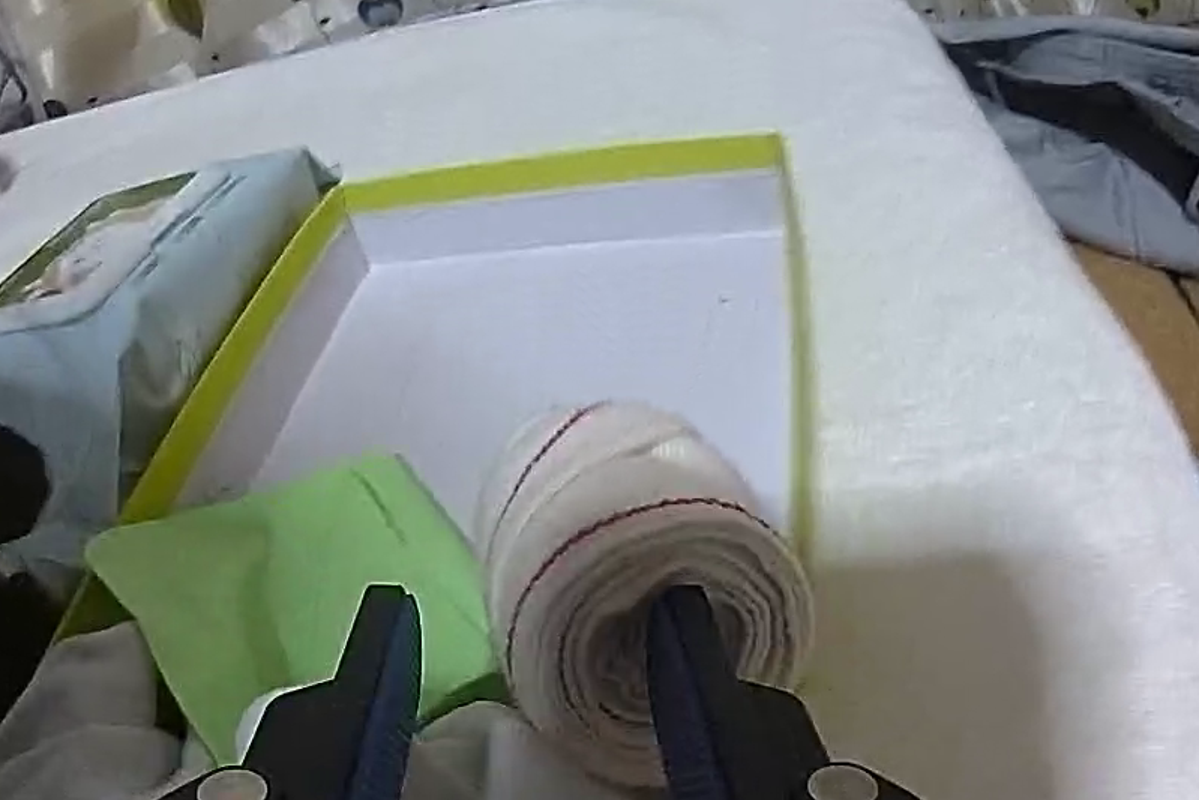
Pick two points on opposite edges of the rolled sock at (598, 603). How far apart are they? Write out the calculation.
True size ≈ 4.3 cm
Edge pixels: (503, 681), (747, 484)
Size in pixels = √((747 − 503)² + (681 − 484)²) = 314 px
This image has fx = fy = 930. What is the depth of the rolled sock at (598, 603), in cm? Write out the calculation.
Distance = focal length × true size ÷ size in pixels = 930 × 4.3 ÷ 314 = 12.7 cm
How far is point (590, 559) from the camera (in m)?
0.118
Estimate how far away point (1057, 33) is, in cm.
52.1
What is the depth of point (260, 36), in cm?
69.2
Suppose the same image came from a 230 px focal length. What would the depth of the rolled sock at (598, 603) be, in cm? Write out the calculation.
Distance = focal length × true size ÷ size in pixels = 230 × 4.3 ÷ 314 = 3.1 cm
